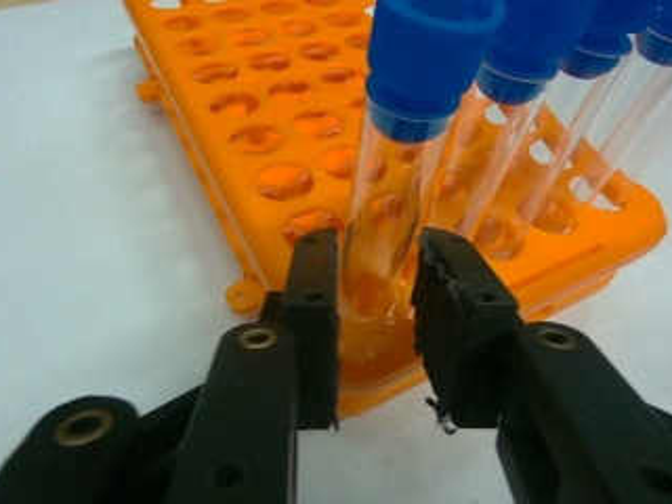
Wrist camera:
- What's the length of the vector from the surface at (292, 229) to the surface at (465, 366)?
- About 7.2 cm.
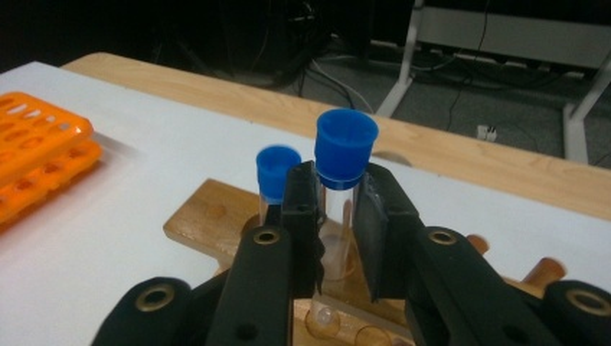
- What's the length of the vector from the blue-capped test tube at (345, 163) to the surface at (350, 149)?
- About 0.5 cm.
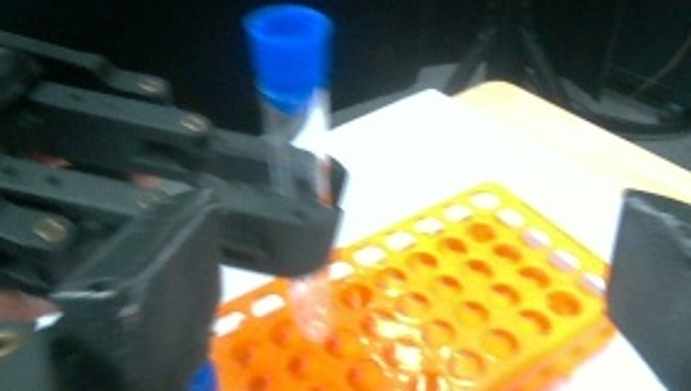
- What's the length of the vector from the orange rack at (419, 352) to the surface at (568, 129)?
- About 34.1 cm.
